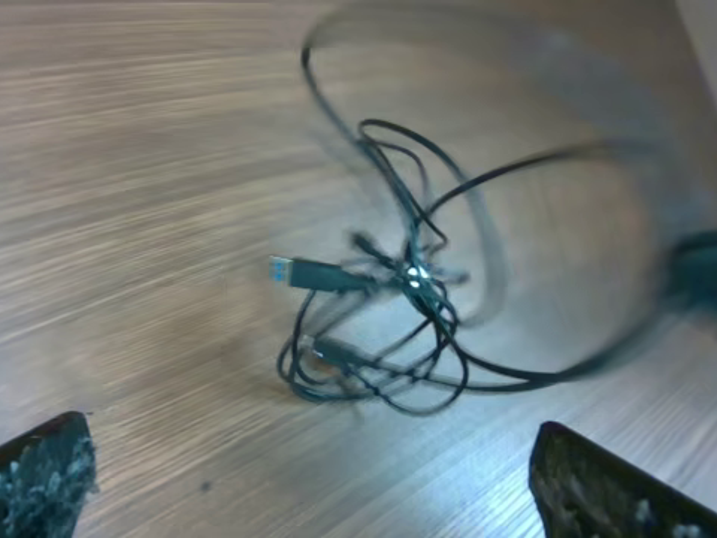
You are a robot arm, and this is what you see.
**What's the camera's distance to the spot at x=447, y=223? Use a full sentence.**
The spot at x=447, y=223 sits 42.2cm from the camera.

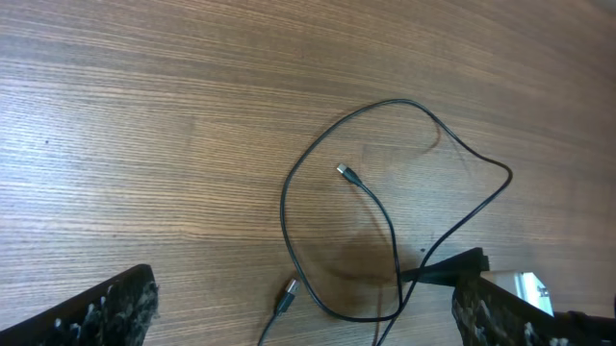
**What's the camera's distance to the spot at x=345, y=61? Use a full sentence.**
The spot at x=345, y=61 sits 31.5cm from the camera.

